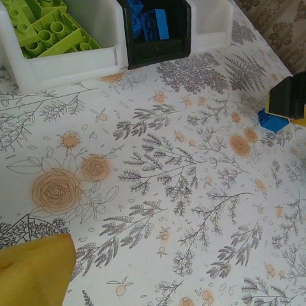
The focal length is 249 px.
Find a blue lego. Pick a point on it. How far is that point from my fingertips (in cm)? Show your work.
Where the fingertips would meet: pixel (194, 244), depth ≈ 9.4 cm
Blue lego: pixel (274, 121), depth ≈ 43.0 cm
Ahead = object depth − fingertip depth = 43.0 − 9.4 = 33.6 cm
Right of the fingertips ≈ 14.5 cm
Down from the fingertips ≈ -9.0 cm
Distance = √(ahead² + right² + down²) = √(33.6² + 14.5² + (-9.0)²) = 37.7 cm
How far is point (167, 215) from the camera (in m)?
0.268
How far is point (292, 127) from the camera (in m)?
0.500
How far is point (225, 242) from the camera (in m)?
0.290
